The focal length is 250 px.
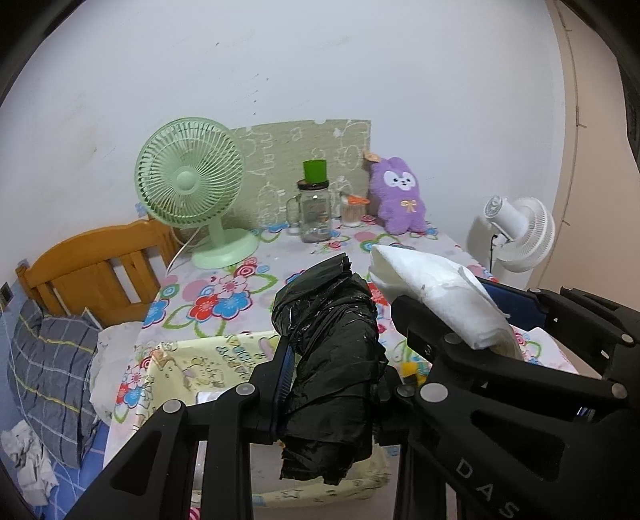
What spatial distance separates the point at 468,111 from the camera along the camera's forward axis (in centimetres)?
55.6

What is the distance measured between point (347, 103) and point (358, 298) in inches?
24.73

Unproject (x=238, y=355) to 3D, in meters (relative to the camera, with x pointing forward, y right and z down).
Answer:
(0.226, -0.083, 0.075)

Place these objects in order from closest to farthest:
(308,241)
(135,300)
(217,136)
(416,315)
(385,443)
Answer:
(385,443) → (416,315) → (217,136) → (308,241) → (135,300)

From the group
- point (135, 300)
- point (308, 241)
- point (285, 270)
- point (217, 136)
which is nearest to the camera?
point (217, 136)

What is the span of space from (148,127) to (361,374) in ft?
2.37

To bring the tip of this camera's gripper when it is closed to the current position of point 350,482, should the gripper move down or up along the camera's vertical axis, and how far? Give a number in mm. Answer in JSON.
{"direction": "down", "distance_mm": 92}

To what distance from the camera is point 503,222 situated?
62.5 centimetres

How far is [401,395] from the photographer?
0.07 m

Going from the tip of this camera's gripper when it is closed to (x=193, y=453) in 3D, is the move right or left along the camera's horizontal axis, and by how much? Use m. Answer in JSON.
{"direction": "left", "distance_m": 0.040}

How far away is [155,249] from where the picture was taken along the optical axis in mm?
612

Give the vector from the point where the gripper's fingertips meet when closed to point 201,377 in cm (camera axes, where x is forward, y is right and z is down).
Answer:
(10.5, -13.4, 7.4)

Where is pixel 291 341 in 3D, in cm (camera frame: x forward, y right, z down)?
(10.3, -1.3, 2.6)

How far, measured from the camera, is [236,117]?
0.49 m

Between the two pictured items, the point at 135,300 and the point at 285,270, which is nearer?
the point at 285,270

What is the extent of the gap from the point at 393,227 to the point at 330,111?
345 millimetres

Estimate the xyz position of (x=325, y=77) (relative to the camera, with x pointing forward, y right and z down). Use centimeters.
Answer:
(46.7, 0.8, -51.0)

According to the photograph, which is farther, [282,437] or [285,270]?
[285,270]

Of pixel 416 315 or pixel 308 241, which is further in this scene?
pixel 308 241

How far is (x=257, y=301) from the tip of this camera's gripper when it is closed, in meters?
0.31

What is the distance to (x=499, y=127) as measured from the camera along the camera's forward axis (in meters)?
0.59

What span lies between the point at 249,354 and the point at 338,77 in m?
0.65

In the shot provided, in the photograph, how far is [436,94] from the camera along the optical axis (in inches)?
20.44

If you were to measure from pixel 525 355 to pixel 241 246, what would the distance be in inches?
23.65

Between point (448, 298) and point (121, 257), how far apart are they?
836mm

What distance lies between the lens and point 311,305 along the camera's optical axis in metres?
0.10

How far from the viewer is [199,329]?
360mm
